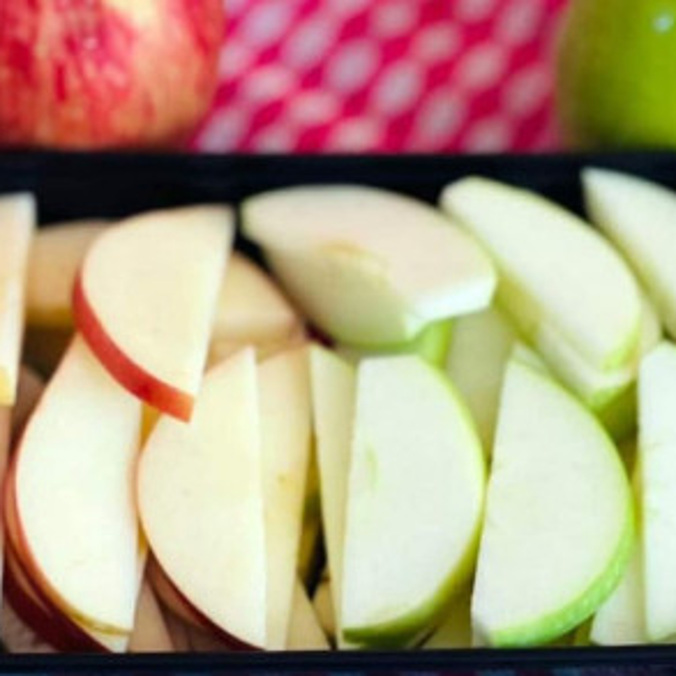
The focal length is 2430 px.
How wide must the gripper open to fit around the red apple slice @ x=81, y=494? I need it in m. Answer in a sentence.
The real-world width of the red apple slice @ x=81, y=494 is close to 0.022 metres.

Judging from the image, how far is the black plastic container @ x=321, y=672 from the red apple slice @ x=81, y=494? I need it in m. Answer in a sentence.
A straight line from the black plastic container @ x=321, y=672 to the red apple slice @ x=81, y=494 would be 0.057 metres long.

camera to the black plastic container @ x=321, y=672 distance pls
I need it in m. Tell me briefly.
The black plastic container @ x=321, y=672 sits 0.419 metres from the camera.

